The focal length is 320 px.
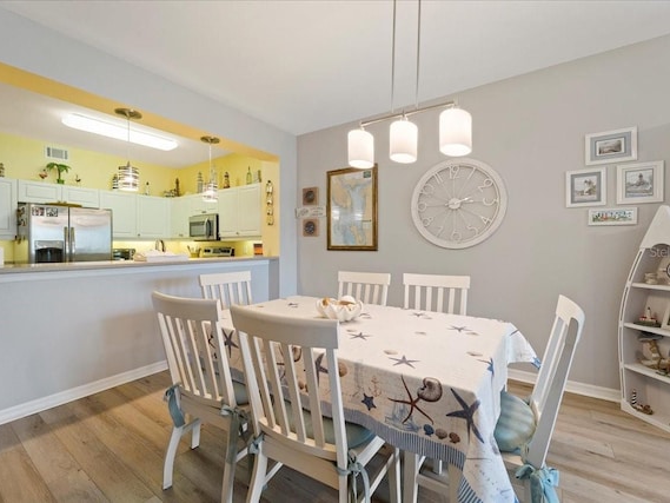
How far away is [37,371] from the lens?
7.27 ft

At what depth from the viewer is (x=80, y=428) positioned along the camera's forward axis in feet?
6.62

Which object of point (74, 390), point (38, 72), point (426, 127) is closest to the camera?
point (38, 72)

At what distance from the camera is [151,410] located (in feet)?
7.36

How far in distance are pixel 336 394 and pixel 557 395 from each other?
2.43ft

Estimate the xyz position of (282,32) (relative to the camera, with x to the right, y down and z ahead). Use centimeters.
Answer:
(-36, -147, 214)

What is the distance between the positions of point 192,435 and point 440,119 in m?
2.19

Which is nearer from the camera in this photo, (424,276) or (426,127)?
(424,276)

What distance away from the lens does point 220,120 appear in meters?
3.13

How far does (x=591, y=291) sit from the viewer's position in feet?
7.98

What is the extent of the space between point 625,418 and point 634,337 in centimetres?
54

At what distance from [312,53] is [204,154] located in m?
3.09

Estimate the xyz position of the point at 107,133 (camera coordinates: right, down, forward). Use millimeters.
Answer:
(-2623, -1359, 3674)

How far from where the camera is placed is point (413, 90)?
2890 millimetres

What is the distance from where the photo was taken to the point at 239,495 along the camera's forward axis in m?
1.50

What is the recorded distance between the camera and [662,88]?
7.14 feet

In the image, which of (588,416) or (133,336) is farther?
(133,336)

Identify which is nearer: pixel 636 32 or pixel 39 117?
pixel 636 32

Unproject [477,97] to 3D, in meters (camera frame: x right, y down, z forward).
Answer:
(1.26, -1.37, 2.85)

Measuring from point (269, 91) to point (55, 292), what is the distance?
7.72ft

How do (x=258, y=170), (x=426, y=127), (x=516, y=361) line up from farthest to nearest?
(x=258, y=170)
(x=426, y=127)
(x=516, y=361)

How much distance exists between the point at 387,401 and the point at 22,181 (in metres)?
5.16

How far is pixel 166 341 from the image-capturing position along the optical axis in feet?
4.83
